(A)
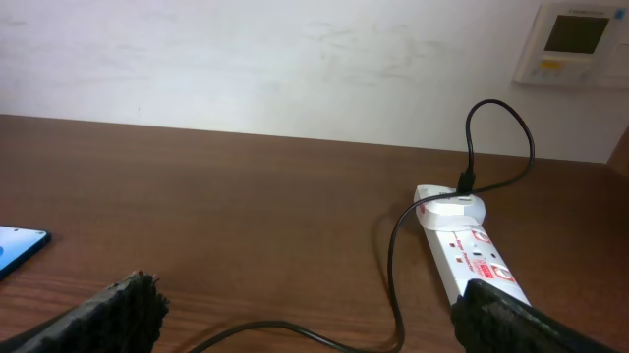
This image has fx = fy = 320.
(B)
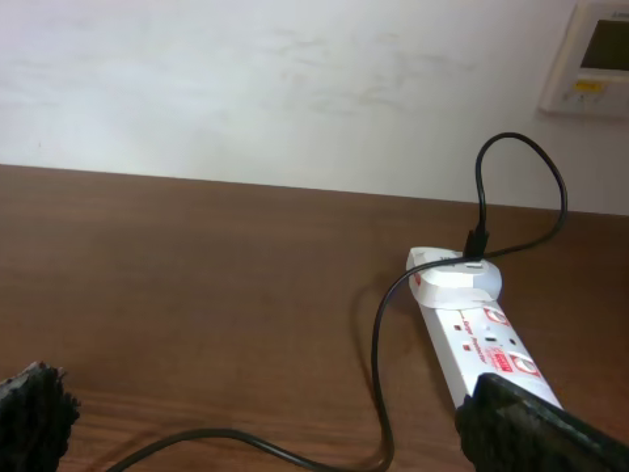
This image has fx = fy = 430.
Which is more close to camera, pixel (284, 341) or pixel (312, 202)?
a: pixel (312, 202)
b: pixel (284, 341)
b
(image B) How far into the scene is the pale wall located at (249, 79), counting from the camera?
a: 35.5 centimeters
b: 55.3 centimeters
b
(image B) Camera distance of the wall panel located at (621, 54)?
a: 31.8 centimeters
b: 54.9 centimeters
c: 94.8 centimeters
b
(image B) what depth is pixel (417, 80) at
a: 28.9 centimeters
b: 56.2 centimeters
b
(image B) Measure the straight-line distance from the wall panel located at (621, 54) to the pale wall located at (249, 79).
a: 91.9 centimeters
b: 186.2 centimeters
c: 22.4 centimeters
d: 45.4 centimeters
d
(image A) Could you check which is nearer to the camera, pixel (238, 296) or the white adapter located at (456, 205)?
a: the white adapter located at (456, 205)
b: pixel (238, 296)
b
